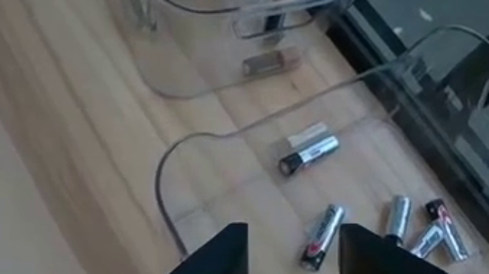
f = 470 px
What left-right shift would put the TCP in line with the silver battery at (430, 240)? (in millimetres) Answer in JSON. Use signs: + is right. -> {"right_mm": 127}
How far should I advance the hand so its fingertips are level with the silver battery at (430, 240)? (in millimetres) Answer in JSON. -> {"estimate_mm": 212}
